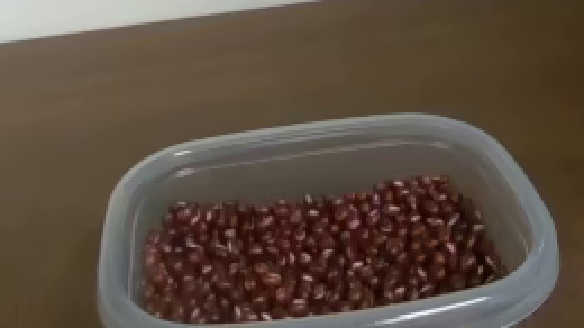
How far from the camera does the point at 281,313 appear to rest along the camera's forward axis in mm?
279

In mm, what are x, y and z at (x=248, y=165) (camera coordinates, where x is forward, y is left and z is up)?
(321, 20, 0)

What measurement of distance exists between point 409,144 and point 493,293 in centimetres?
9.7

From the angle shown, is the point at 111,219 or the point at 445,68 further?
the point at 445,68

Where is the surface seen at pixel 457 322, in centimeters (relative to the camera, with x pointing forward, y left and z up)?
(23.5, -5.1, -4.9)

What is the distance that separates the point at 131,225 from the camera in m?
0.289

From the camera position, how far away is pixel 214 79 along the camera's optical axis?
1.713 ft

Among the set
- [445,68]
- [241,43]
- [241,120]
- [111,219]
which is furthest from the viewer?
[241,43]

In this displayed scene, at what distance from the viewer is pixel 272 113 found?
0.478 metres

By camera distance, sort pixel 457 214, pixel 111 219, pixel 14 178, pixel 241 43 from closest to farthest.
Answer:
pixel 111 219 < pixel 457 214 < pixel 14 178 < pixel 241 43

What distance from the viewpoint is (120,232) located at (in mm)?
275

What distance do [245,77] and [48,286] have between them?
22.1 cm

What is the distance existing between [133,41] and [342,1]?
7.09 inches

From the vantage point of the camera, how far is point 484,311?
23.6 cm

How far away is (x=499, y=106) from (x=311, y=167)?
189mm

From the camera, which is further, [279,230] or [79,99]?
[79,99]

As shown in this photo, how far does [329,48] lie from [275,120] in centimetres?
10.6

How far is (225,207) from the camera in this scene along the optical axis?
323 millimetres

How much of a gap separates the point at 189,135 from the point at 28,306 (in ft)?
0.505

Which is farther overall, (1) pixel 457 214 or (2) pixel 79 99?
(2) pixel 79 99

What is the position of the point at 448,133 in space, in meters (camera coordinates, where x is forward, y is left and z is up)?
(0.313, -0.066, 0.013)

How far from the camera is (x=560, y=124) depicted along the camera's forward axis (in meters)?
0.445

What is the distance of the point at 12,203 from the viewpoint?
41.8 centimetres
